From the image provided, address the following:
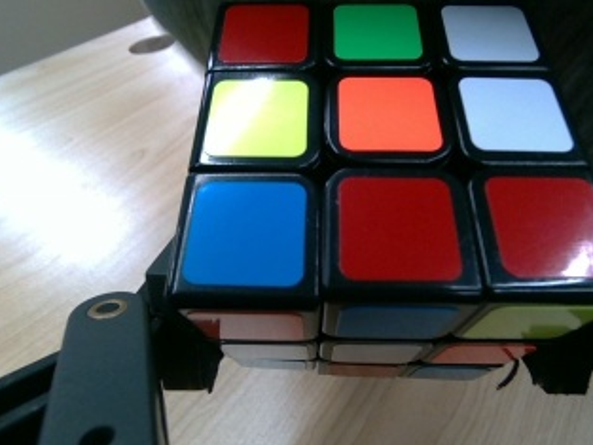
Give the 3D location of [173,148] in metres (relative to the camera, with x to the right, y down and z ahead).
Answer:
(-0.081, -0.049, 0.273)

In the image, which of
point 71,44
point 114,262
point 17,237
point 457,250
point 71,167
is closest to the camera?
point 457,250

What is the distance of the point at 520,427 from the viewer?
0.414ft

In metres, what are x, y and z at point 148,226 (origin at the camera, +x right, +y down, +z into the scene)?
(-0.078, 0.002, 0.220)

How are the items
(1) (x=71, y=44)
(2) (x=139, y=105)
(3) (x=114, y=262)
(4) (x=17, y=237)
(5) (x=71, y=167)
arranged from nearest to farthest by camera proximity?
(3) (x=114, y=262)
(4) (x=17, y=237)
(5) (x=71, y=167)
(2) (x=139, y=105)
(1) (x=71, y=44)

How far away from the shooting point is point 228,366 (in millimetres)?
155

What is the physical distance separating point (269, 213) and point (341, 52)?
3.7cm

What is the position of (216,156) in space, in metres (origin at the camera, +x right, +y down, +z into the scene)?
(-0.013, -0.011, 0.070)

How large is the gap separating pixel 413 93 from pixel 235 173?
0.116 feet

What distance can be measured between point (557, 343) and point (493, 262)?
0.031m

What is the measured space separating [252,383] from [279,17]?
12.0 cm

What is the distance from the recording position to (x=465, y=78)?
0.075 m

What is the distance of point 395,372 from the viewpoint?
96 millimetres

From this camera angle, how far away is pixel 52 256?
0.212 meters

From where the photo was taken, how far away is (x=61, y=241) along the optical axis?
220 millimetres

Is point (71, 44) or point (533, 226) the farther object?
point (71, 44)

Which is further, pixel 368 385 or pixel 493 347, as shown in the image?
pixel 368 385

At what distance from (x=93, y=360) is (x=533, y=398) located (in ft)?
0.442

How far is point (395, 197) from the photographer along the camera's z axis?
64 millimetres

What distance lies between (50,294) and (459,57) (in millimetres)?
197

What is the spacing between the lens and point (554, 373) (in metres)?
0.078

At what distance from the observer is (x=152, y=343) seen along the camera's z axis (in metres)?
0.065

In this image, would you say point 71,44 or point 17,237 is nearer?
point 17,237
